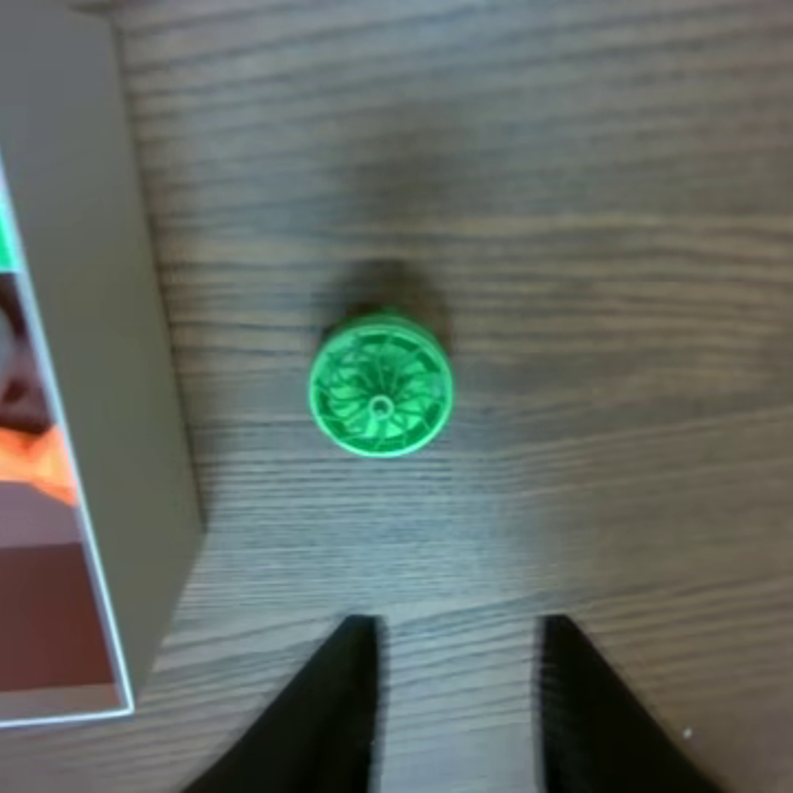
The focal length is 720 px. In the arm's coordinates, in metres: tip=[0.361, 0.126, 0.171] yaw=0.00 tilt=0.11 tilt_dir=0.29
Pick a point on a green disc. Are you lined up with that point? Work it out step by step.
Green disc: at (382, 390)
Going straight down, the gripper lands at: (396, 308)
Offset right in the image ≈ -0.006 m
Offset up in the image ≈ -0.026 m
Image right, in the arm's axes = (cos(yaw), sin(yaw)) = (cos(0.00), sin(0.00)) = (1.000, 0.000)
Image up, in the arm's axes = (-sin(yaw), cos(yaw)) = (0.000, 1.000)
Move = offset right · image right + offset up · image up = -0.006 · (1.000, 0.000) + (-0.026) · (0.000, 1.000) = (-0.006, -0.026) m
New position = tip + move = (0.361, 0.126) + (-0.006, -0.026) = (0.355, 0.100) m
Length of the move = √((-0.006)² + (-0.026)²) = 0.027 m
Lined up (within 0.02 m)? 0.027 ≥ 0.02, so no
